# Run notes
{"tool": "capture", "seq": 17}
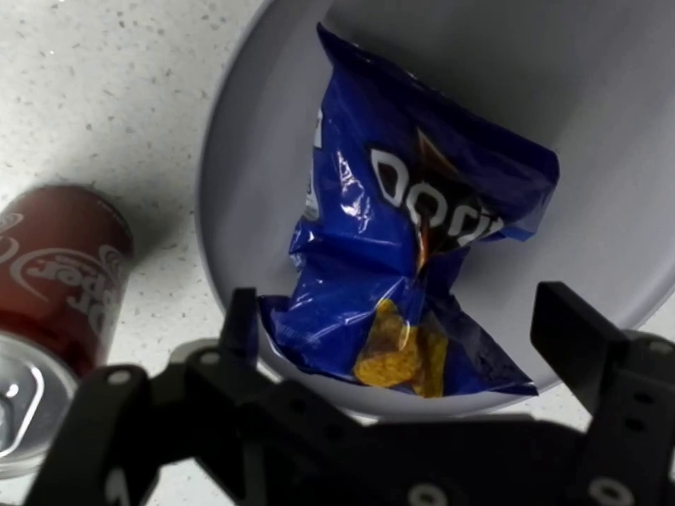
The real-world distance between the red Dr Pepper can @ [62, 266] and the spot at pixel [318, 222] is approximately 9.7 cm.
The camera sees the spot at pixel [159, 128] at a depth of 20.9 cm.
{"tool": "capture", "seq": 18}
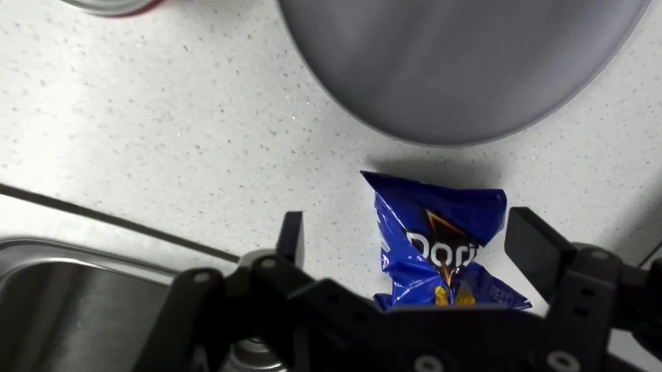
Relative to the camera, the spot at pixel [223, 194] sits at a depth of 28.0 cm.
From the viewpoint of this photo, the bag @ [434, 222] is 26.4 cm away.
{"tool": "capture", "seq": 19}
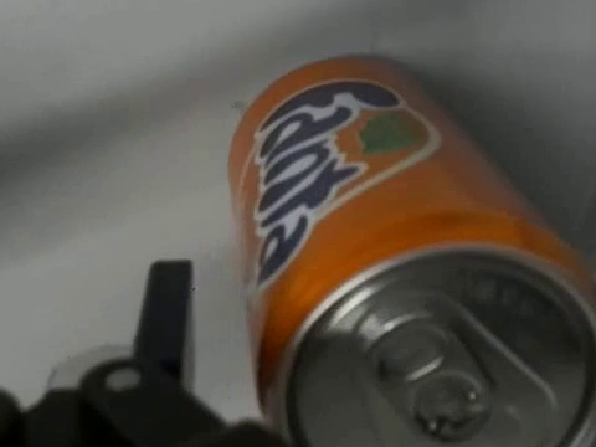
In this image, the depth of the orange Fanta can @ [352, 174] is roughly 15.4 cm.
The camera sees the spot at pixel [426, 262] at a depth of 13.4 cm.
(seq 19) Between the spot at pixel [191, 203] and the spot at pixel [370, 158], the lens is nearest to the spot at pixel [370, 158].
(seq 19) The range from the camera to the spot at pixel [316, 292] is 13.5 cm.
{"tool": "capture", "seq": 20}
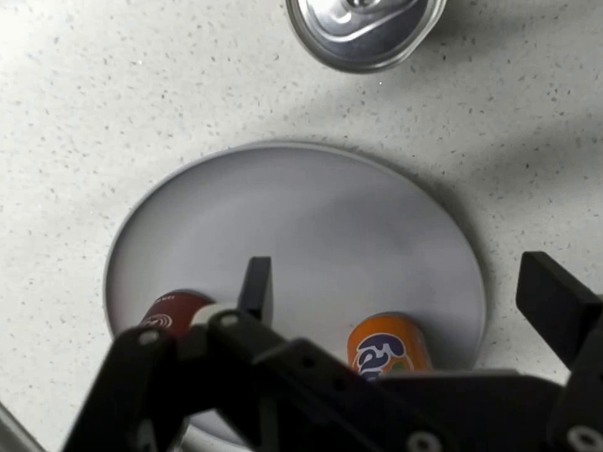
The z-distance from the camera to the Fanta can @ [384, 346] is 29.6 cm.
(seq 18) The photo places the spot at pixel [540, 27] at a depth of 26.7 cm.
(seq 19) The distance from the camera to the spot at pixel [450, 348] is 13.7 cm.
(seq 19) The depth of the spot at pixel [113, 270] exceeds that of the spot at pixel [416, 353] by 10.2 cm.
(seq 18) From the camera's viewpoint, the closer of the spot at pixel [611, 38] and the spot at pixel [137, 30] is the spot at pixel [137, 30].
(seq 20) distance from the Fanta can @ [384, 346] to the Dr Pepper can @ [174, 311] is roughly 14.0 cm
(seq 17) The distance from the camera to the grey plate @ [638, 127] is 25.9 cm.
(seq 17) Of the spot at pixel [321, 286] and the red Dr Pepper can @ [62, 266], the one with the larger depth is the spot at pixel [321, 286].
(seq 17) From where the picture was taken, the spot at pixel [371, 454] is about 7.8 cm away.
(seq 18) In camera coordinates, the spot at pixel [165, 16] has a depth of 22.2 cm.
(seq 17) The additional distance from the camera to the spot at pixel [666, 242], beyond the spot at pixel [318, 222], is 8.1 cm.
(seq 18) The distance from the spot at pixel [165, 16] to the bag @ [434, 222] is 21.5 cm.
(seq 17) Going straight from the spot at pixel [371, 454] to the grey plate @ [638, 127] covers 24.6 cm.
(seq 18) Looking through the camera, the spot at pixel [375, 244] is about 32.9 cm away.
